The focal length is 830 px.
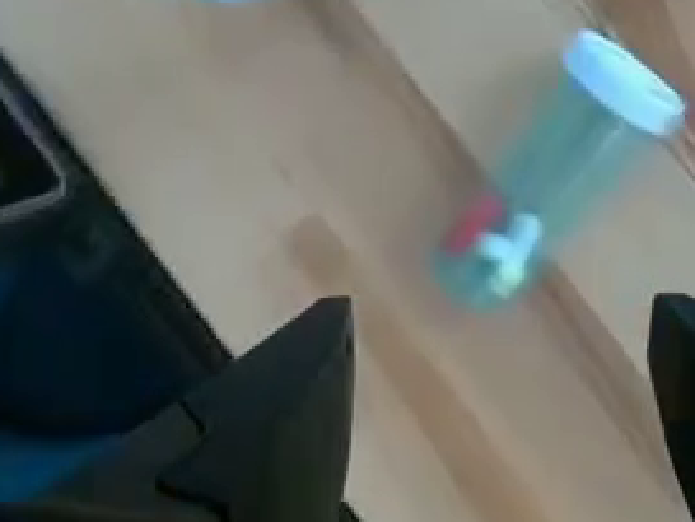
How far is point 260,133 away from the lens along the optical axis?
8.55 inches

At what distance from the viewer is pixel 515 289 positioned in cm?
20.0

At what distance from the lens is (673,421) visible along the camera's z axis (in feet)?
0.312

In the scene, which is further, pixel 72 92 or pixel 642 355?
pixel 72 92

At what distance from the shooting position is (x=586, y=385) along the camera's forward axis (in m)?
0.201

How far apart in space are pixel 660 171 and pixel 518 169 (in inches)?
1.26

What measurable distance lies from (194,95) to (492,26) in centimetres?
8.3

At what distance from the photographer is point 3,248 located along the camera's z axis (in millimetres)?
221

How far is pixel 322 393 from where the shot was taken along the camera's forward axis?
0.086 meters

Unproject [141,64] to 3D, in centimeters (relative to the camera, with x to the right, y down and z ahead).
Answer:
(-5.5, -5.3, 22.6)

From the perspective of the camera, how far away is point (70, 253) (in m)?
0.248

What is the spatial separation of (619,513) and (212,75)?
0.153 m

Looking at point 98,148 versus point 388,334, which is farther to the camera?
point 98,148

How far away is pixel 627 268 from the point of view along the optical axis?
0.188 metres

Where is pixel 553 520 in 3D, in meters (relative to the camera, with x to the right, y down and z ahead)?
(0.054, 0.067, 0.217)

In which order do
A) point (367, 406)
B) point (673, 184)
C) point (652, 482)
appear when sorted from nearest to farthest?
point (673, 184) → point (652, 482) → point (367, 406)
